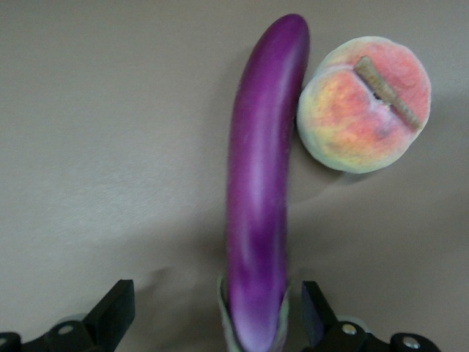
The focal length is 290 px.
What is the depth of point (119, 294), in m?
0.132
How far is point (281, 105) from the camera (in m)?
0.167
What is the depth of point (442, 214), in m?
0.217
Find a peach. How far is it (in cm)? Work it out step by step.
Pixel: (363, 105)
Endpoints: (315, 72), (414, 139)
Apparent span = sqrt((414 - 315)**2 + (139 - 72)**2) = 120 px
Real span ~ 6.2 cm
Distance from the camera = focal length * real span / apparent span = 290 * 6.2 / 120 = 15.0 cm
